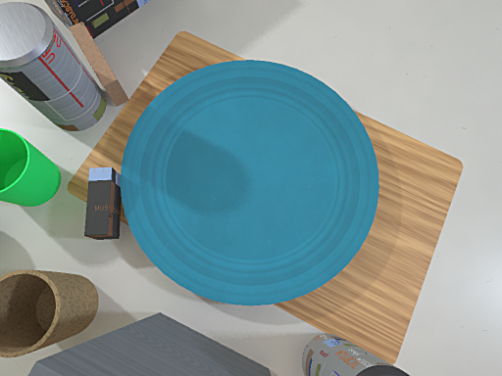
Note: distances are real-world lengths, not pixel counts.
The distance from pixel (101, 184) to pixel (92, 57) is 0.144 meters.
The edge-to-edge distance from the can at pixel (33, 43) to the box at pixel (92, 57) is 0.005 meters.
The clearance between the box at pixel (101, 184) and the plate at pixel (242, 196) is 0.005 meters.
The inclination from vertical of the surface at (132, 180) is 66 deg.
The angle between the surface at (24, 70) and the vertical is 0 deg.
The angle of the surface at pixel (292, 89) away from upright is 68 deg.
